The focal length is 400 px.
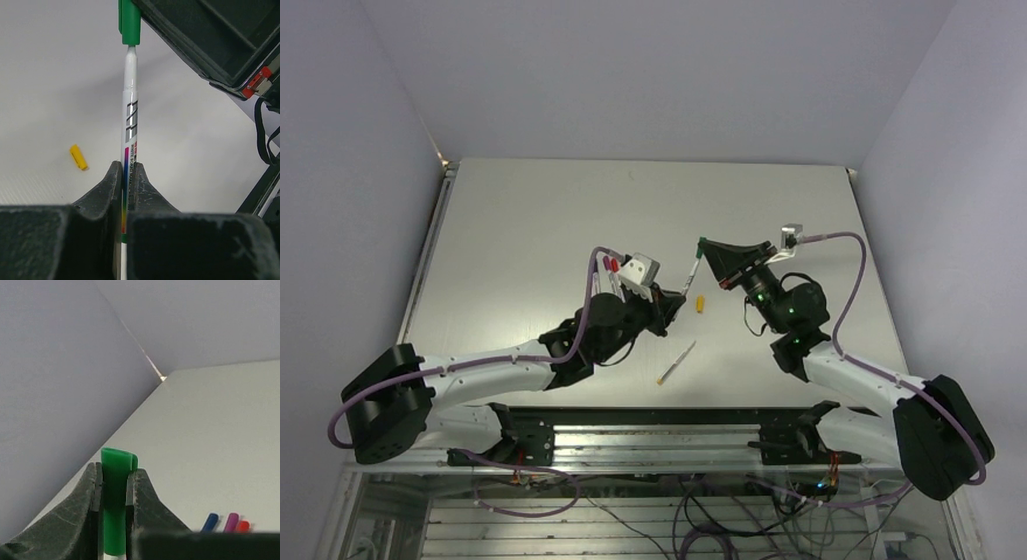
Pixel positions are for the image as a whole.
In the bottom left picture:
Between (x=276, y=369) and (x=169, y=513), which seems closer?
(x=169, y=513)

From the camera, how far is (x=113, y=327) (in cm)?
91.7

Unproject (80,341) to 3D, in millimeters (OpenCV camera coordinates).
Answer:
(-131, -170, 869)

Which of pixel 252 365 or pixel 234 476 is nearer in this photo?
pixel 234 476

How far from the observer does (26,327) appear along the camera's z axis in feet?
2.624

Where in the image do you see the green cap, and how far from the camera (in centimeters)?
(117,486), 14.2 centimeters

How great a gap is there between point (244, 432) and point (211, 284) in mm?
271

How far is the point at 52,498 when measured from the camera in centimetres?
84.2

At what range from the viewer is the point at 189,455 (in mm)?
636

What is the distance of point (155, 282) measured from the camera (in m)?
0.771

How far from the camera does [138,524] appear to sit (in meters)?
0.089

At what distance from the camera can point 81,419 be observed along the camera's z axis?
87.8 cm

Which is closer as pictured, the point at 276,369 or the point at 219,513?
the point at 219,513

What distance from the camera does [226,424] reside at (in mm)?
644

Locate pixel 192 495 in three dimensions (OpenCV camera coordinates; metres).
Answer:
(0.073, 0.106, 0.557)

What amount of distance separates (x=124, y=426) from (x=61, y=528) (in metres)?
0.775

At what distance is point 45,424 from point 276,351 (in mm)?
476

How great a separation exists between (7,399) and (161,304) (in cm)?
36.3
